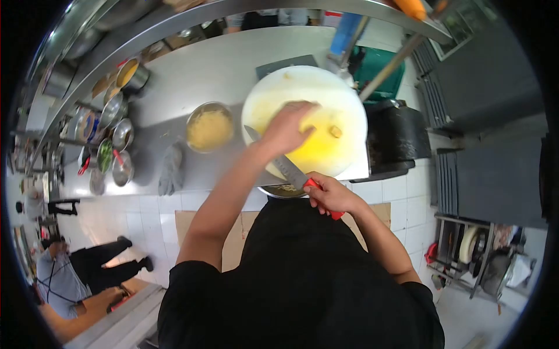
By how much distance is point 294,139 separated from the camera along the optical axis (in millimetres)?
357

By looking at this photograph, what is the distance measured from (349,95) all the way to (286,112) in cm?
24.8

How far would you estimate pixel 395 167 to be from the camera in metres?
0.640

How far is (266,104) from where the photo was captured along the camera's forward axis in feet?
1.581

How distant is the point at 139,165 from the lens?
0.606m

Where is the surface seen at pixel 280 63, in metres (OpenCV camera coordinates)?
(-0.001, -0.411, 0.546)

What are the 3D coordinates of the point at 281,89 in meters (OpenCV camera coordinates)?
(0.004, -0.261, 0.480)

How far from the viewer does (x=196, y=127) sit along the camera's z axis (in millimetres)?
528

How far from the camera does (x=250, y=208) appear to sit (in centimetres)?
137.3

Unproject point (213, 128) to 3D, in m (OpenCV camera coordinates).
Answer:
(-0.210, -0.158, 0.525)

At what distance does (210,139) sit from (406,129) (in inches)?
28.18

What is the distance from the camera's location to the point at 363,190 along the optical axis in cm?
137.4

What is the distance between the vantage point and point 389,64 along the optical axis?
0.291 m

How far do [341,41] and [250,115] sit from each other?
0.420 metres

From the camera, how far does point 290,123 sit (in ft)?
1.153
